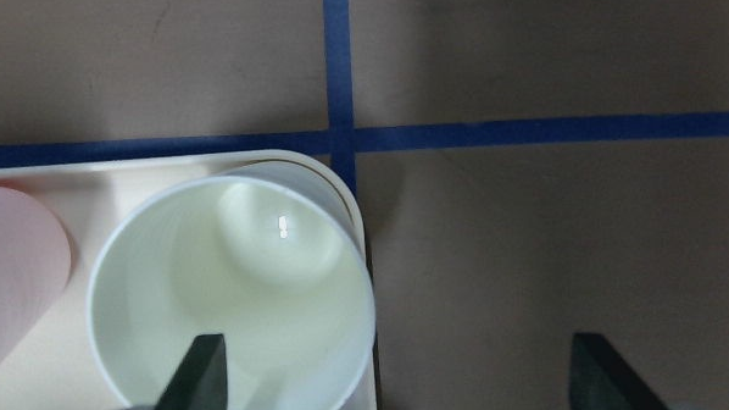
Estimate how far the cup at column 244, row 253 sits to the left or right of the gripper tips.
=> left by 2.4 inches
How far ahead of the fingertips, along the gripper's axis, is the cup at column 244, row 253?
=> 2.9 inches
